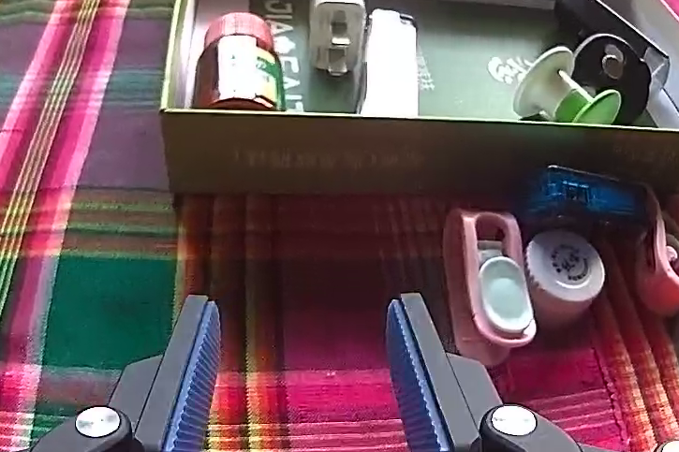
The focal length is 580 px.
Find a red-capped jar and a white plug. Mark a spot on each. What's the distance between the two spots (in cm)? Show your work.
Red-capped jar: at (238, 72), depth ≈ 17.8 cm
White plug: at (334, 15), depth ≈ 21.5 cm
Difference across the image ≈ 4.3 cm
Depth difference = 21.5 - 17.8 = 3.7 cm
Total distance = √(difference across the image² + depth difference²) = √(4.3² + 3.7²) = 5.7 cm
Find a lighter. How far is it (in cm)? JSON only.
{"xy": [391, 59], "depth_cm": 22.7}
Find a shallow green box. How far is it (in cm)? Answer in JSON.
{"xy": [448, 159], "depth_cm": 17.9}
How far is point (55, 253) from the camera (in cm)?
16.6
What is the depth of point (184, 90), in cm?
20.6
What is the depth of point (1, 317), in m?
0.15
